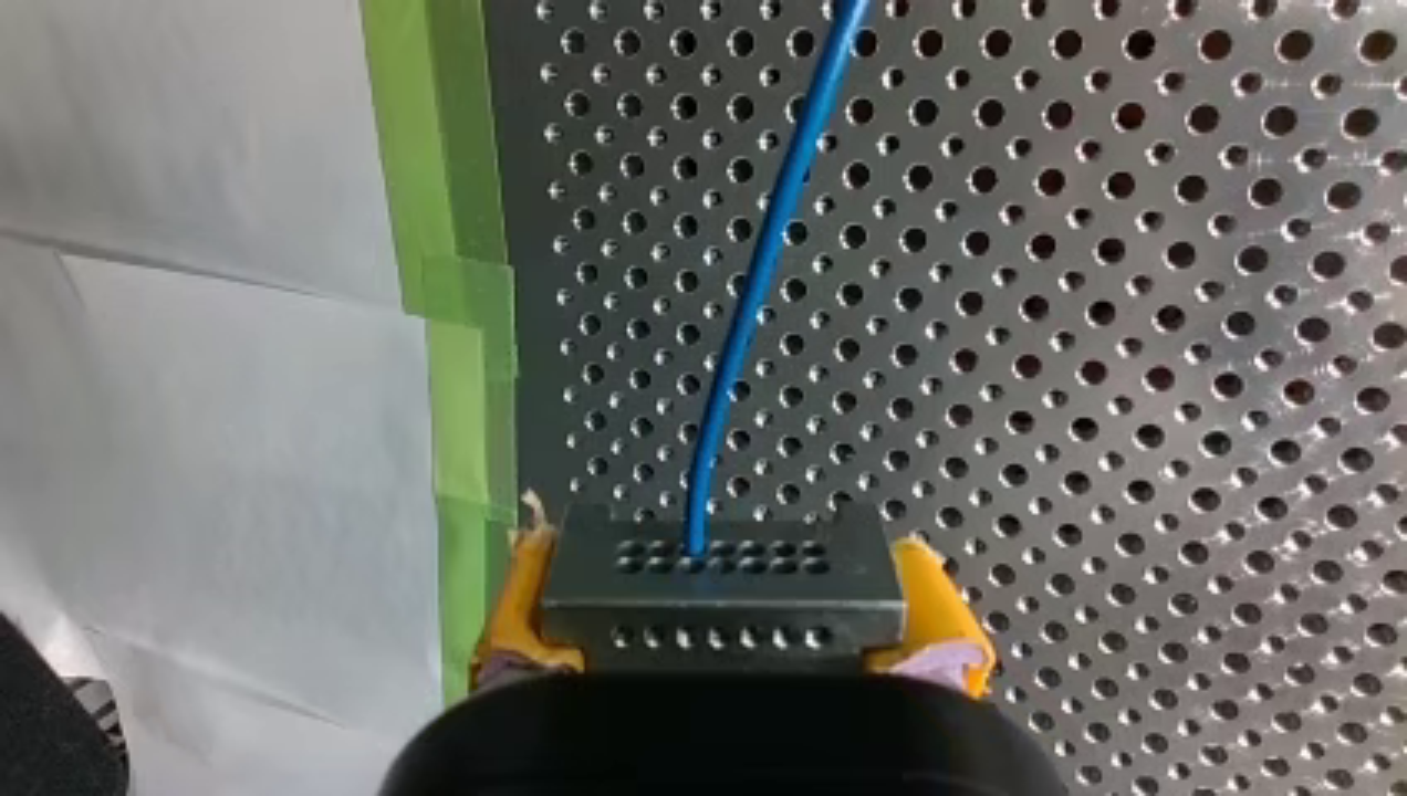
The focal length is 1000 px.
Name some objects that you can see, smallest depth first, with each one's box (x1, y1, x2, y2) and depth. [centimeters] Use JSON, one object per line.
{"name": "perforated metal sheet", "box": [491, 0, 1407, 796], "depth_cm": 32.5}
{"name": "green tape", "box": [362, 0, 518, 703], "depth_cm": 36.4}
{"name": "white paper sheet", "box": [0, 0, 398, 305], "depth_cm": 41.0}
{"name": "white paper sheet", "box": [0, 242, 441, 796], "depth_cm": 49.6}

